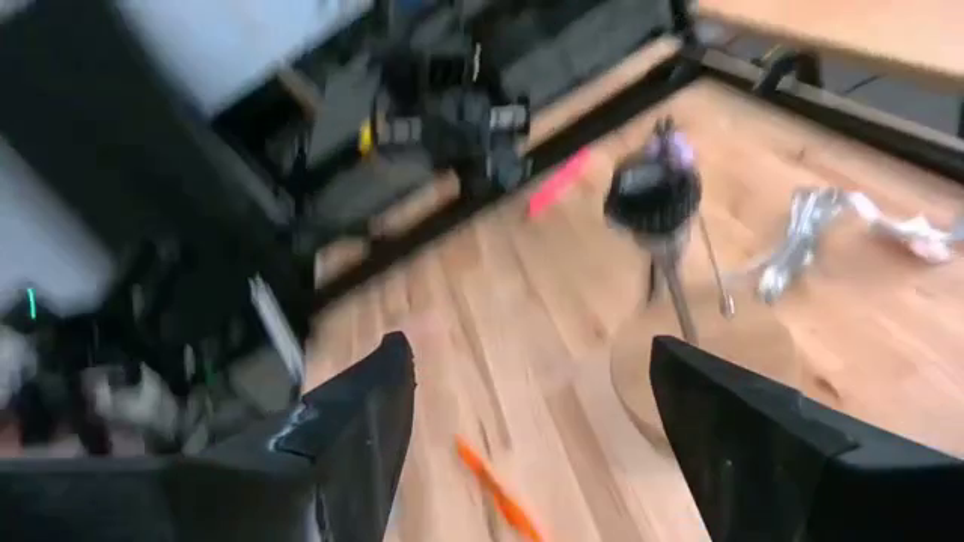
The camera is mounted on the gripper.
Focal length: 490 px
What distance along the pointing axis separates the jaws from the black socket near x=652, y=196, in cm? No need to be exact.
It's 16 cm.

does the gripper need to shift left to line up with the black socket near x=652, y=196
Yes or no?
No.

